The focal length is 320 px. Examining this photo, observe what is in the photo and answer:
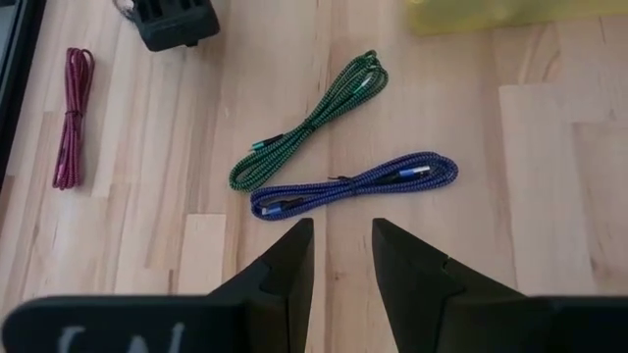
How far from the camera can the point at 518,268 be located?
22.5cm

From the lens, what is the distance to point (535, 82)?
0.815 ft

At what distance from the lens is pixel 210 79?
326 mm

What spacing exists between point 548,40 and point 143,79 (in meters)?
0.390

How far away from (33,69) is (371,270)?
1.565ft

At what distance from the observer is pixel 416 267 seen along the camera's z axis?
0.069 meters

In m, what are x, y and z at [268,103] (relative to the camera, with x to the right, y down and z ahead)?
(-0.046, -0.073, 0.303)

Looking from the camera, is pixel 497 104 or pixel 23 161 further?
pixel 23 161

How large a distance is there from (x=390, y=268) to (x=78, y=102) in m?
0.406

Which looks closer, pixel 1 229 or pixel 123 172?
pixel 123 172

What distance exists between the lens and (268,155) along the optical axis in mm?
281

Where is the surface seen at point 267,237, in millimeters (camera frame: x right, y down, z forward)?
(-43, 50, 275)

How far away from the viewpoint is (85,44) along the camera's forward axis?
385 mm

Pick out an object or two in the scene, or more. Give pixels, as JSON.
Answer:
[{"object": "blue cable", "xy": [353, 184]}, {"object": "green cable", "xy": [309, 122]}]

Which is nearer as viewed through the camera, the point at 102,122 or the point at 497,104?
the point at 497,104

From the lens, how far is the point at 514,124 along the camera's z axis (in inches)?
9.67

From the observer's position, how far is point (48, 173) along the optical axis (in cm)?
35.5

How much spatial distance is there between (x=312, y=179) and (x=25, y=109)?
38.2cm
